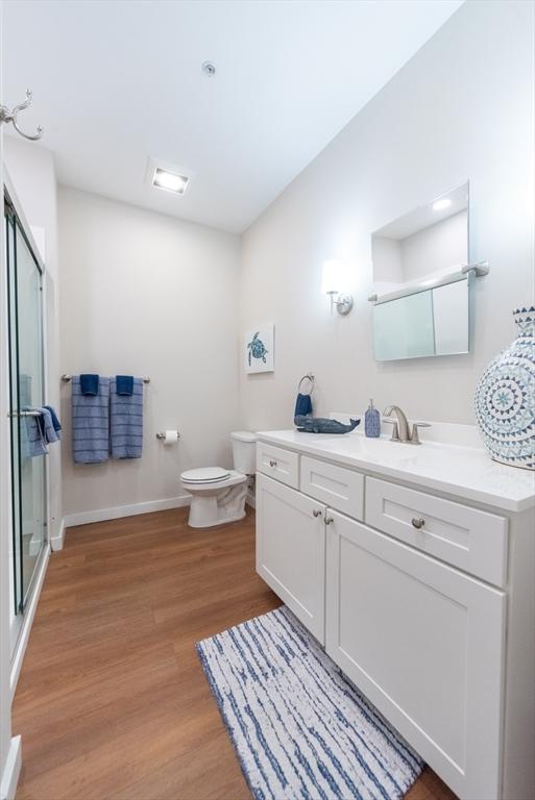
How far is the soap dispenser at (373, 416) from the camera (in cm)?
155.9
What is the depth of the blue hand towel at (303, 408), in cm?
210.2
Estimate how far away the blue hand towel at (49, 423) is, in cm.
162.7
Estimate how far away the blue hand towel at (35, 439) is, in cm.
161.1
